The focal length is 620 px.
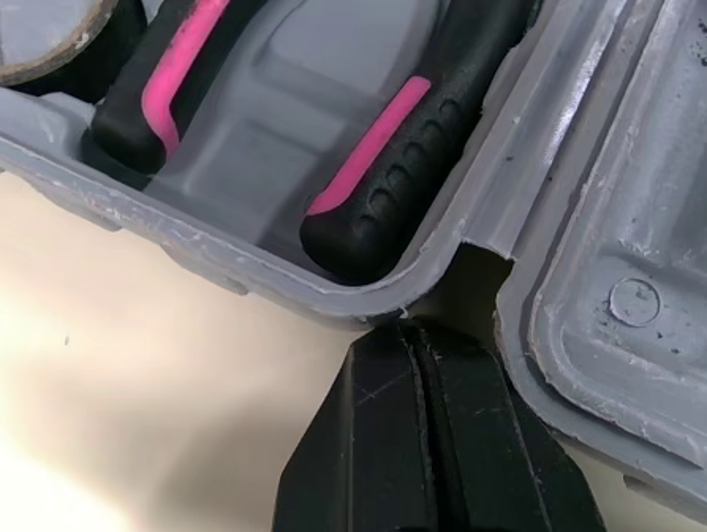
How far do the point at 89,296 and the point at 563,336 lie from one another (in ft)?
0.26

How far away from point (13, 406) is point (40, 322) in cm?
1.5

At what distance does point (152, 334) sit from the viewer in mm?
105

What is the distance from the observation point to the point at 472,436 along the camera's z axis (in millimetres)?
63

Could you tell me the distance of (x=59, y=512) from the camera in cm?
9.8

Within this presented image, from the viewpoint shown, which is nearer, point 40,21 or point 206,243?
point 206,243

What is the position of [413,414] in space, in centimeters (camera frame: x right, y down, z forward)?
(0.6, 1.6, 6.6)

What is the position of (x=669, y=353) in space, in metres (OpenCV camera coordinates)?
(0.044, 0.012, 0.086)

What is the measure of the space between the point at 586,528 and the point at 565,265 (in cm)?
3.3

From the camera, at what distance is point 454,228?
8.0 cm

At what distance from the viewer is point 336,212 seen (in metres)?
0.09

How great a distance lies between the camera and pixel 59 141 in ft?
0.31

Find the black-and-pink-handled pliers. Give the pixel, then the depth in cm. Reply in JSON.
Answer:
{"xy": [453, 89], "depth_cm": 9.5}

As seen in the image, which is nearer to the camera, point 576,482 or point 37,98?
point 576,482

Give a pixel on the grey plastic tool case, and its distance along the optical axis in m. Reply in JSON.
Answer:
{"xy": [668, 231], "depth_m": 0.092}

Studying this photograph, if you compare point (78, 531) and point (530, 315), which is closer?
point (530, 315)

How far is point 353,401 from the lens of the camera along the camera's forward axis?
67mm

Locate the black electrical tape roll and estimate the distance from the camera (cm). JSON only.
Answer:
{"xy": [117, 11], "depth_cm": 10.5}

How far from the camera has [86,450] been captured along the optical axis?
0.332 ft
